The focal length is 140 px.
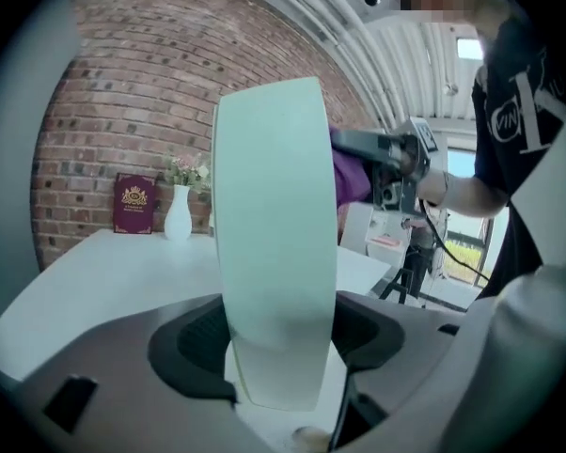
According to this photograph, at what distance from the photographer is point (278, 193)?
62 mm

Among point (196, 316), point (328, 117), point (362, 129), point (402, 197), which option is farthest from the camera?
point (362, 129)

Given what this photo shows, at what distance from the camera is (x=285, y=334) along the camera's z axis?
0.218 ft

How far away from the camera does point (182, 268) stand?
0.982 feet

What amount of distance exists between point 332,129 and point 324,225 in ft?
0.523

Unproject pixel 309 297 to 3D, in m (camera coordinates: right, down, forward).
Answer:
(0.013, 0.035, 0.066)

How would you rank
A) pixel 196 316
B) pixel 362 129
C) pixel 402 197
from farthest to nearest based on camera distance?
pixel 362 129
pixel 402 197
pixel 196 316

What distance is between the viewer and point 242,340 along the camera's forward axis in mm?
68

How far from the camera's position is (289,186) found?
6.2 centimetres

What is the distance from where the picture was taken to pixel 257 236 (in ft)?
0.210

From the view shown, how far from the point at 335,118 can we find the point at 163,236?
1.503 metres

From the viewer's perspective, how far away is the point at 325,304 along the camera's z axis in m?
0.066

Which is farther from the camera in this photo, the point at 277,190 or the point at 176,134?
the point at 176,134

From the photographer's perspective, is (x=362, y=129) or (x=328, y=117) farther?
(x=362, y=129)

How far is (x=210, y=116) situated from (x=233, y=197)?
716 millimetres

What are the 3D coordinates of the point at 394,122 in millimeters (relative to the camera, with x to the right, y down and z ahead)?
(1702, -1560, 1533)

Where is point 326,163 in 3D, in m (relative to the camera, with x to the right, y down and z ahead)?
(0.020, -0.029, 0.061)

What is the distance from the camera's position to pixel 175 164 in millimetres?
363

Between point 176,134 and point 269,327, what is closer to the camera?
point 269,327

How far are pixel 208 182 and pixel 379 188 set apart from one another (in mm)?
568

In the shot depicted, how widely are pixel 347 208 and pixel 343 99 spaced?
1163 mm

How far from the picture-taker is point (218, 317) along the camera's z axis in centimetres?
6.4
